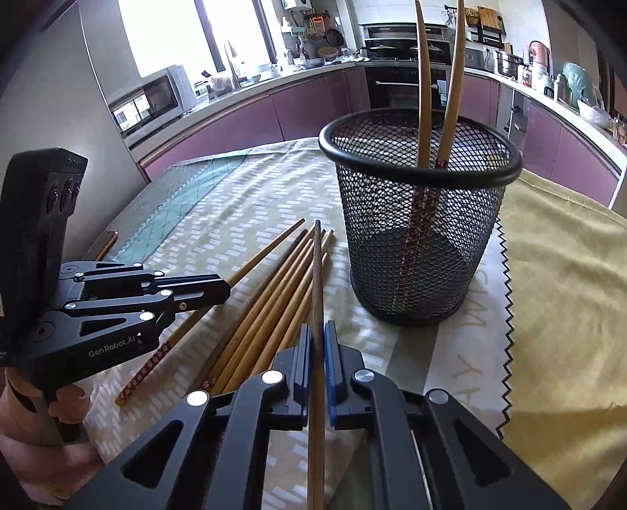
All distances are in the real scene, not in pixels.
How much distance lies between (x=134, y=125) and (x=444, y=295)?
106.4 cm

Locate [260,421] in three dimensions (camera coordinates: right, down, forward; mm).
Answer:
(-16, 42, 58)

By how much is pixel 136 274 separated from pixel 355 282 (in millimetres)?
150

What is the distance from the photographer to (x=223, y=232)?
0.748 ft

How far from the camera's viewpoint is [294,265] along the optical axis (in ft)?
0.571

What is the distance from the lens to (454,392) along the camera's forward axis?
9.8cm

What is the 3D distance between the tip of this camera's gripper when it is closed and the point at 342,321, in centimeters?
2.1

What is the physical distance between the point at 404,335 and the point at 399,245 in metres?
0.061

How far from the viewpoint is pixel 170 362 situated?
14.5 centimetres

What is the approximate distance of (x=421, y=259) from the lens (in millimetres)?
92

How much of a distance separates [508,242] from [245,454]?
21.4 cm

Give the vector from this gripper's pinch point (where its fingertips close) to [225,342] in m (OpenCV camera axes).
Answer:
(-0.060, 0.010, 0.017)

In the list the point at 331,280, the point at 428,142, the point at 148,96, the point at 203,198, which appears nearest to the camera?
the point at 428,142

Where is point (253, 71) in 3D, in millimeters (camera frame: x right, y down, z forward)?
(-458, -1489, 1289)

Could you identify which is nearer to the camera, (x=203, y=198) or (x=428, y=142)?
(x=428, y=142)

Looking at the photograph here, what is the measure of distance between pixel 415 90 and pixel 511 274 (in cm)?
229.5

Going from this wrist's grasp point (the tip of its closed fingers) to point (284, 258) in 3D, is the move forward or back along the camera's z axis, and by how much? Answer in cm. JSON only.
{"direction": "forward", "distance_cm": 5.6}

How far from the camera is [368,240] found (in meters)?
0.103

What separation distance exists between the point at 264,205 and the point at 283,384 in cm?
20.2

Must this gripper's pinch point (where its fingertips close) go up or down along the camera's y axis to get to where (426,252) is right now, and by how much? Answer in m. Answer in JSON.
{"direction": "up", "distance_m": 0.044}

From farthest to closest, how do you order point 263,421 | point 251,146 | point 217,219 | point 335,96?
point 335,96
point 251,146
point 217,219
point 263,421

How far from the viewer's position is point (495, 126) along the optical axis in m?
1.344

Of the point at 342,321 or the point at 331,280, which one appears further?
the point at 331,280

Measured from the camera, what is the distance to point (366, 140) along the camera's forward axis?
0.376ft

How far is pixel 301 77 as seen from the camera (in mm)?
1078

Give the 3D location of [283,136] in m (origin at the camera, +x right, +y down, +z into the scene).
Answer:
(-0.164, -0.708, 1.113)

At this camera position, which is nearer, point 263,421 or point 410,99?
point 263,421
